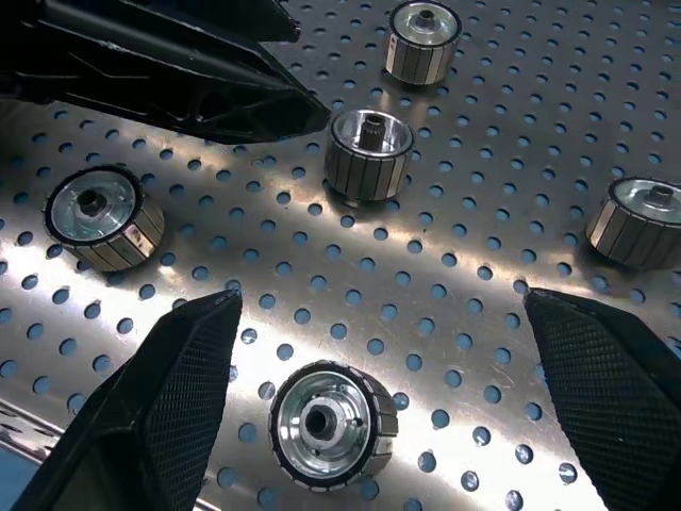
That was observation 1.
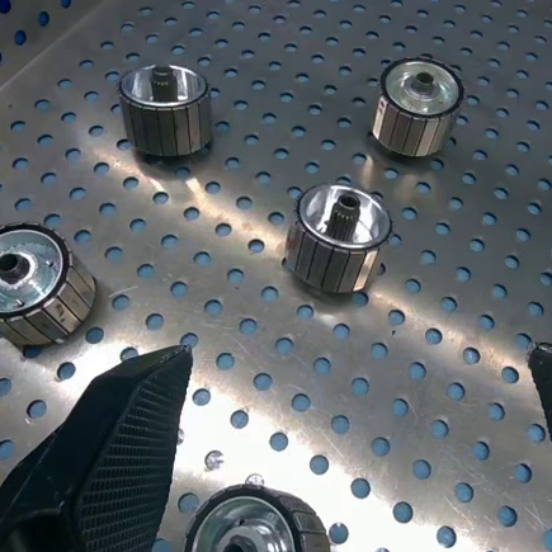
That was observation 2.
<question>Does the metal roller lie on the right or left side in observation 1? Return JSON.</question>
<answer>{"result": "left"}</answer>
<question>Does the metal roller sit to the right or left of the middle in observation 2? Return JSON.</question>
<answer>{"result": "right"}</answer>
